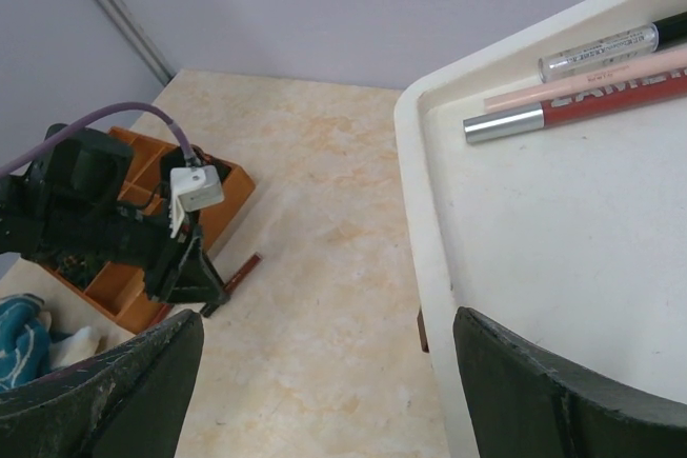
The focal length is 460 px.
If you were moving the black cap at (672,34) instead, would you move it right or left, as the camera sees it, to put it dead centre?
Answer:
Left
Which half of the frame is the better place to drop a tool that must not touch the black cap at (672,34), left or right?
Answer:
Left
